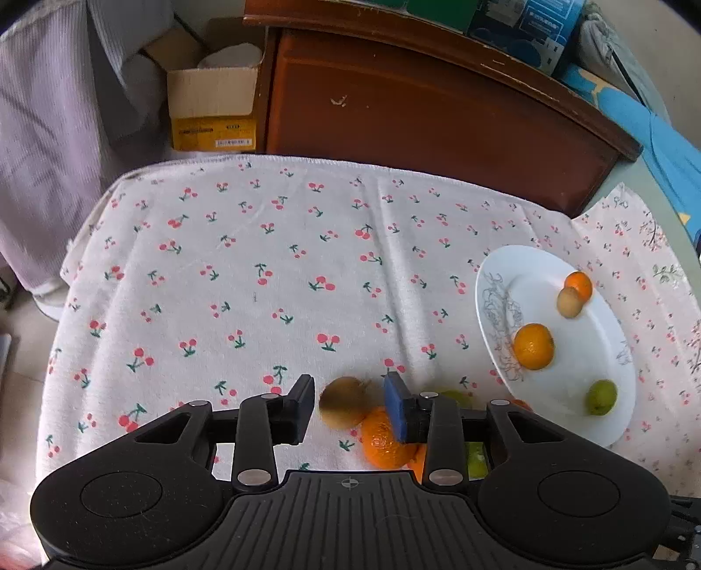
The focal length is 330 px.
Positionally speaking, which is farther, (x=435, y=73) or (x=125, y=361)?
(x=435, y=73)

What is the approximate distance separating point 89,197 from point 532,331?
0.527m

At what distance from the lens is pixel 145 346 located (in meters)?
0.169

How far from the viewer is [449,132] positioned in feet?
0.975

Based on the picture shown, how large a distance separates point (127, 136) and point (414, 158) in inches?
14.87

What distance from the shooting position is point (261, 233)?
0.244 meters

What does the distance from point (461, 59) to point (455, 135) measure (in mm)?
93

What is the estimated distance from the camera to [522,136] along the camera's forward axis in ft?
0.974

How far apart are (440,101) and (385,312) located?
0.707 ft

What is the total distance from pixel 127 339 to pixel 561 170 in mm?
481

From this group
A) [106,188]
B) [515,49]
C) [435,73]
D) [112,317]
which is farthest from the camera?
[515,49]

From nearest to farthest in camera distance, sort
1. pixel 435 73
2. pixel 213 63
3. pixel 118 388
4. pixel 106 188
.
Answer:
1. pixel 118 388
2. pixel 435 73
3. pixel 106 188
4. pixel 213 63

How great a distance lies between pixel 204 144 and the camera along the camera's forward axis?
0.405 m

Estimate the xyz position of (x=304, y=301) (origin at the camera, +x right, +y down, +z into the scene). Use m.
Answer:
(-0.032, -0.001, 0.217)

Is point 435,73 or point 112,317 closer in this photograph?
point 112,317

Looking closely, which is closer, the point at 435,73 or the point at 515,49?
the point at 435,73

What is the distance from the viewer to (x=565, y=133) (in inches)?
11.27

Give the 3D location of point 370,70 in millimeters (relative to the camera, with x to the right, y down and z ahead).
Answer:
(17, -207, 239)

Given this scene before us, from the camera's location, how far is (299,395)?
121 mm

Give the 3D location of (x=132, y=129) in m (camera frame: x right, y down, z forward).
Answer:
(-0.298, -0.234, 0.322)

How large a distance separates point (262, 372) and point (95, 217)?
257mm

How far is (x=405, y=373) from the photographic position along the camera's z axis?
202 mm

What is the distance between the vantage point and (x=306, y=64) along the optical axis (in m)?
0.229
